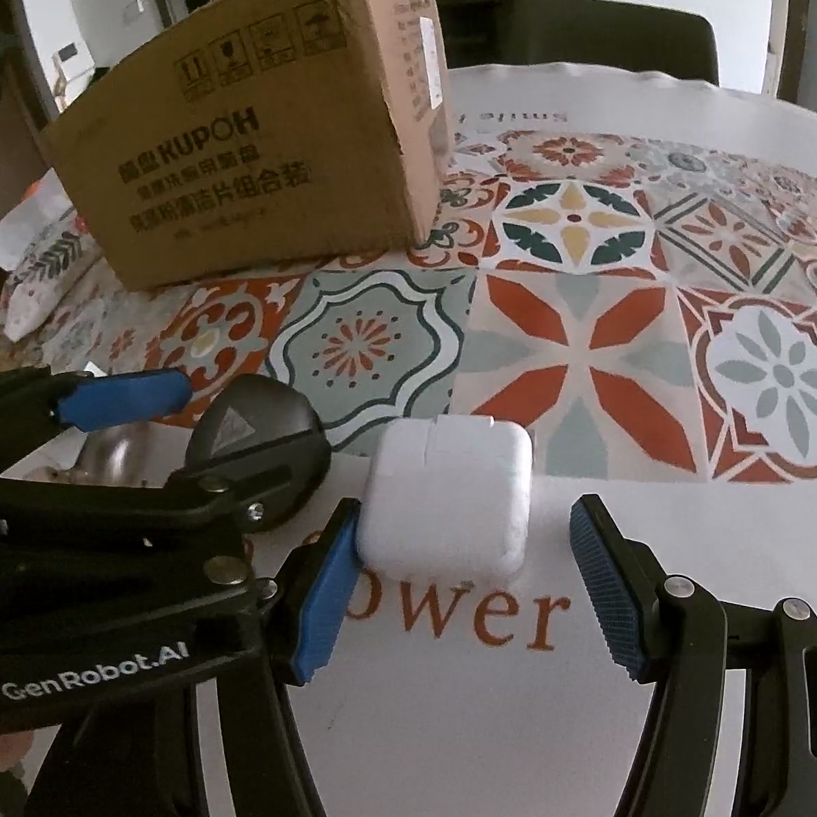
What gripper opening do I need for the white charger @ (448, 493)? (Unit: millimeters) 43 mm
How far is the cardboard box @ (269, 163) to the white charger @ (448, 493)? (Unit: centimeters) 16.7 cm
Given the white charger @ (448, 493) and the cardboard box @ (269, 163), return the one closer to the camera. The white charger
